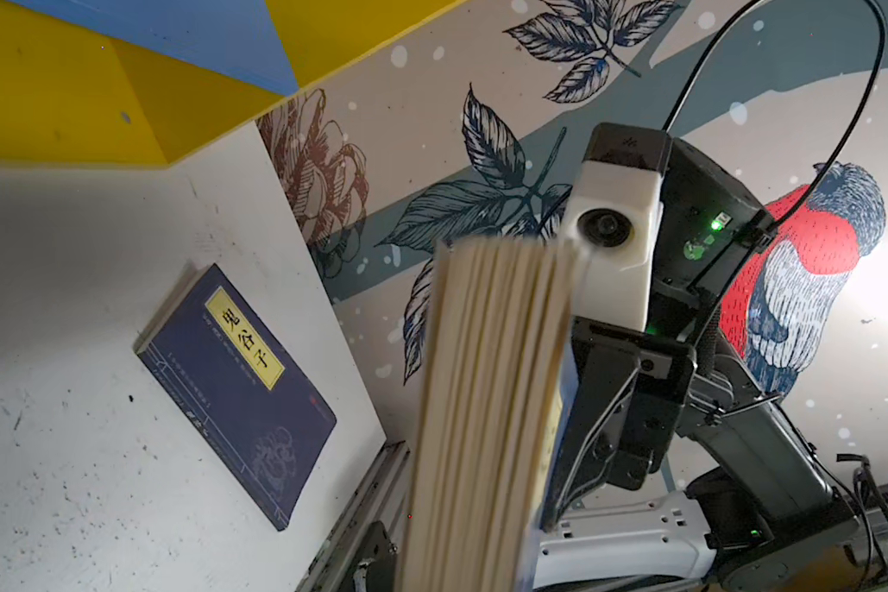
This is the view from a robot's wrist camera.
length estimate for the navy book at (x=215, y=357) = 185mm
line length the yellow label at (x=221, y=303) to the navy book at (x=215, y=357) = 53mm
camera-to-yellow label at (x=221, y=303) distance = 500mm
